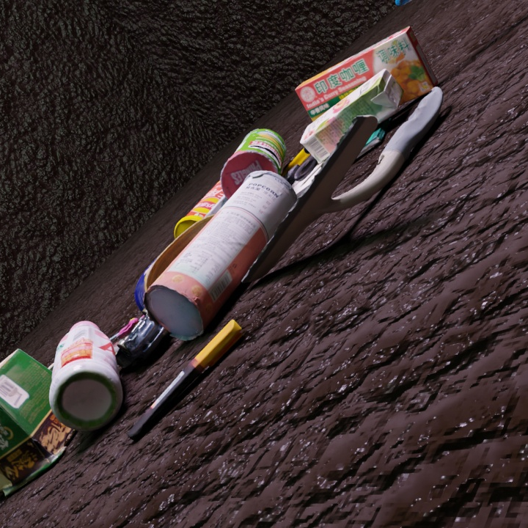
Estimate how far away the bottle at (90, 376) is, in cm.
70.6
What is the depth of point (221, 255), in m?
0.670
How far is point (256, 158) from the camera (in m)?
0.874
